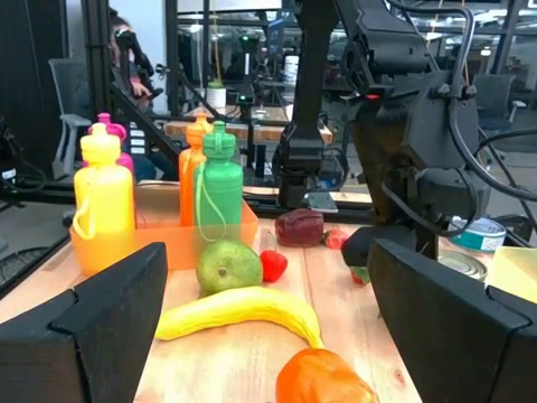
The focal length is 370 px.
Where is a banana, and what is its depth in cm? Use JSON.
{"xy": [245, 303], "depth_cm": 39.7}
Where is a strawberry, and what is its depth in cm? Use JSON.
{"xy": [274, 262], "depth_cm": 49.0}
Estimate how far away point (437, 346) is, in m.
0.08
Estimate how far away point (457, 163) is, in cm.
29.3
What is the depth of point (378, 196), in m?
0.38
